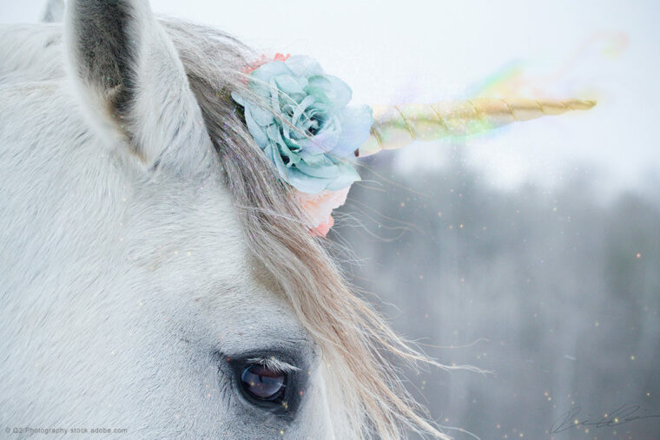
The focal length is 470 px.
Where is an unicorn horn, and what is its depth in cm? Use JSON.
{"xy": [454, 119], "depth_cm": 40.9}
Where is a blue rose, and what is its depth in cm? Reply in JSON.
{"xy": [305, 123], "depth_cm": 35.9}
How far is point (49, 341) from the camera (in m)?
0.292
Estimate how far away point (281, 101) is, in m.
0.357
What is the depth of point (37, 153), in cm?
31.4
